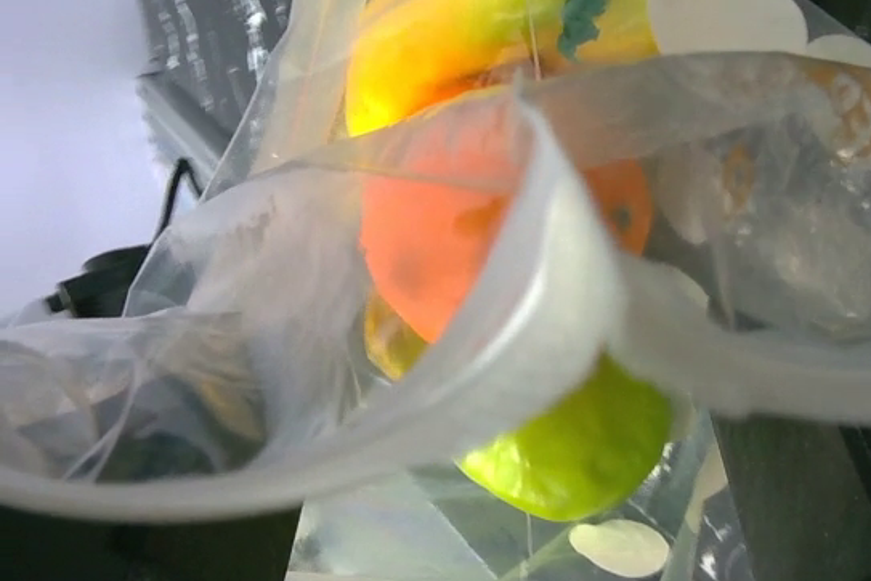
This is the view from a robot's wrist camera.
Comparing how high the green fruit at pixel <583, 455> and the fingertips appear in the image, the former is lower.
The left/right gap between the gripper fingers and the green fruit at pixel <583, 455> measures 0.016 meters to the right.
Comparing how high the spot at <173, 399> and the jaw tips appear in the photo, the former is lower.
